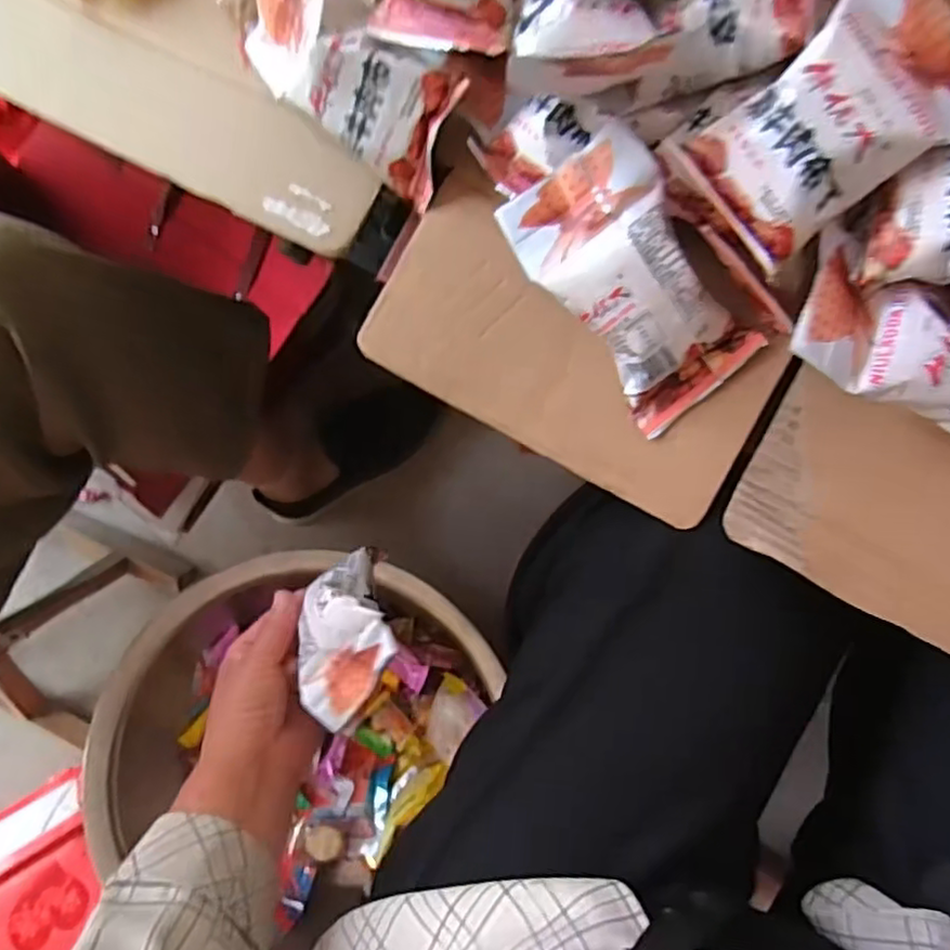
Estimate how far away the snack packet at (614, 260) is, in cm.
35.3
